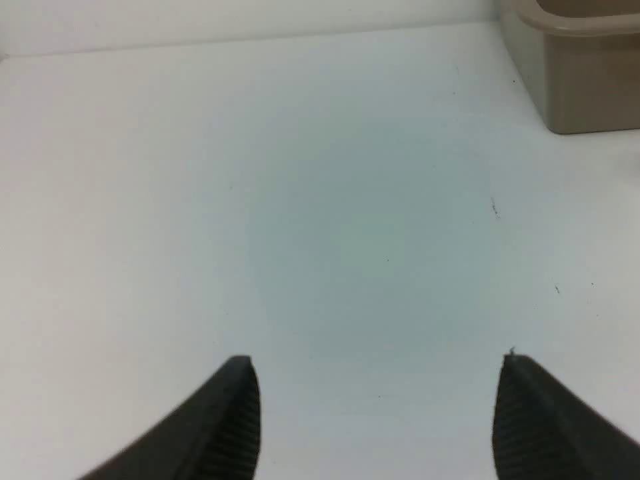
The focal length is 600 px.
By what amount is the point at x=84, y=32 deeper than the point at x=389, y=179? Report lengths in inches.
About 6.3 in.
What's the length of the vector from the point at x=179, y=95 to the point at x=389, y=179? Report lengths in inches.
About 7.7 in.
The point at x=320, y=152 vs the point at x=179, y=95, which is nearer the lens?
The point at x=320, y=152.
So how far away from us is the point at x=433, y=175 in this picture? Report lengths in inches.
About 14.9 in.
